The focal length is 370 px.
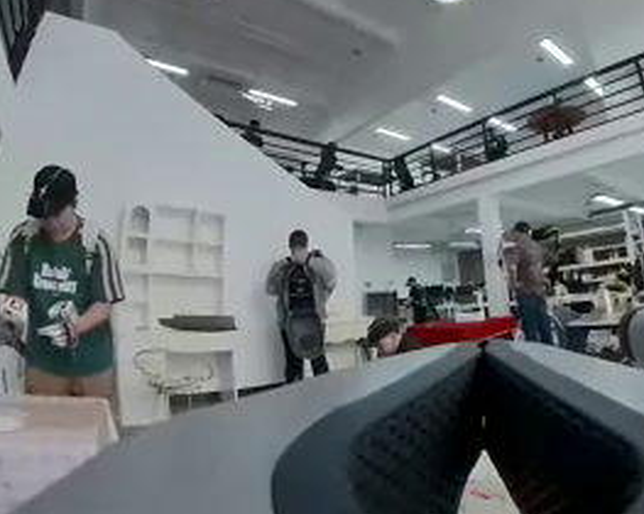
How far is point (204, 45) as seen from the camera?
697.3cm

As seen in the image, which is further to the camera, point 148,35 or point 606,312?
point 148,35

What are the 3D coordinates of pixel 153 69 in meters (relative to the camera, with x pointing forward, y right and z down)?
(3.768, -1.912, -1.828)

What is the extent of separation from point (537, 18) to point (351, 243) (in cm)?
455.5

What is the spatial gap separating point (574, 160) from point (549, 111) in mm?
1062

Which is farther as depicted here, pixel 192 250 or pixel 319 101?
pixel 319 101

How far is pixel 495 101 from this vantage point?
6859 millimetres

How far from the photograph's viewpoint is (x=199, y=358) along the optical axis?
12.083ft

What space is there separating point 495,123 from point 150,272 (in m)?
5.460

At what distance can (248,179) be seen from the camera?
4.348 meters

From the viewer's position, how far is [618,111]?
11.169 ft

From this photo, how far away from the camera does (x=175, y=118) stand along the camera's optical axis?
391.0 centimetres

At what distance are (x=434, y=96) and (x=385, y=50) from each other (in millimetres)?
1440

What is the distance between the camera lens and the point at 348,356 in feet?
15.816

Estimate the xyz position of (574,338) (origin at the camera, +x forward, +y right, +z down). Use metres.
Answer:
(2.211, 1.686, 0.674)

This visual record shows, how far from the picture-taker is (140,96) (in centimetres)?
371.3

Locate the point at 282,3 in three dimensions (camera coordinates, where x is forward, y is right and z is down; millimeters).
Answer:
(5809, -997, -4290)

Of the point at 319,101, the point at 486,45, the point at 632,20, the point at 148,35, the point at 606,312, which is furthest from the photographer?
the point at 319,101

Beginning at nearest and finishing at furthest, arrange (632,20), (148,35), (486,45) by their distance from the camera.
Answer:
1. (632,20)
2. (486,45)
3. (148,35)

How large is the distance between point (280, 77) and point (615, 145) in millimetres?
7006

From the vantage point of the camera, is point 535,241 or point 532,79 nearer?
point 535,241

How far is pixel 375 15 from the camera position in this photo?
5874mm

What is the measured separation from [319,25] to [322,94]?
86.08 inches
